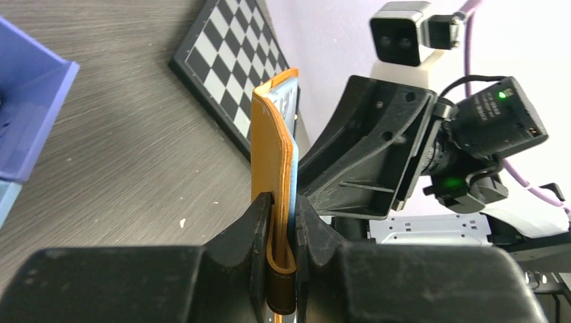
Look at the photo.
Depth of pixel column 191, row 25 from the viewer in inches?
14.4 inches

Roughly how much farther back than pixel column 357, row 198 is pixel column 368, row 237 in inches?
12.3 inches

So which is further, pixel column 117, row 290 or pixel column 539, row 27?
pixel column 539, row 27

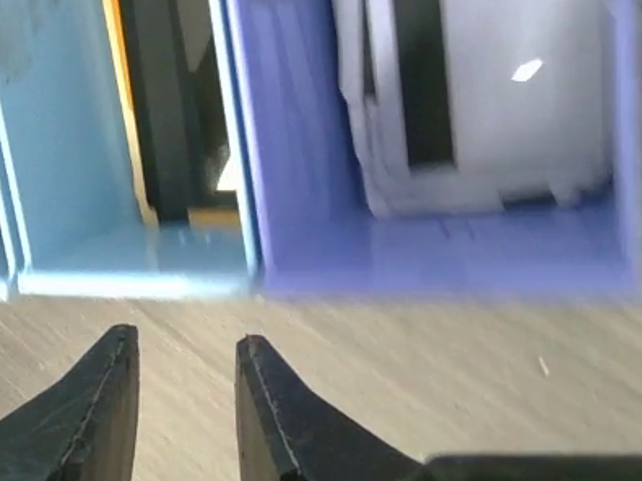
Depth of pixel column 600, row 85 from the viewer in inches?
7.1 inches

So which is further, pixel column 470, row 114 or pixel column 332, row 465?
pixel column 470, row 114

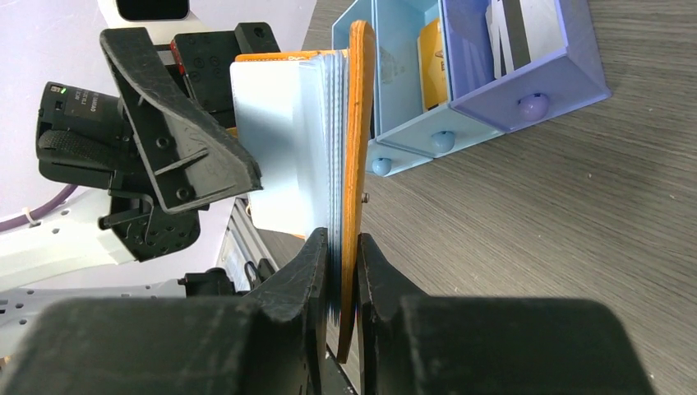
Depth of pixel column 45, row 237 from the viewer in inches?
11.3 inches

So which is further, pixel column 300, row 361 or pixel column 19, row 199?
pixel column 19, row 199

